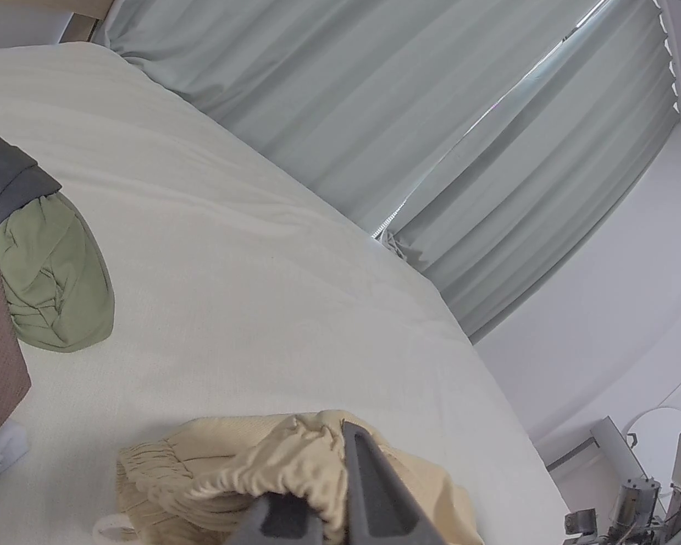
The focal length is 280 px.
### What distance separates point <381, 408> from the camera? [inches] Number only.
15.5

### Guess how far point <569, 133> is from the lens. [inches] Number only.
48.1

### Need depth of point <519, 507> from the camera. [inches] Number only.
17.3

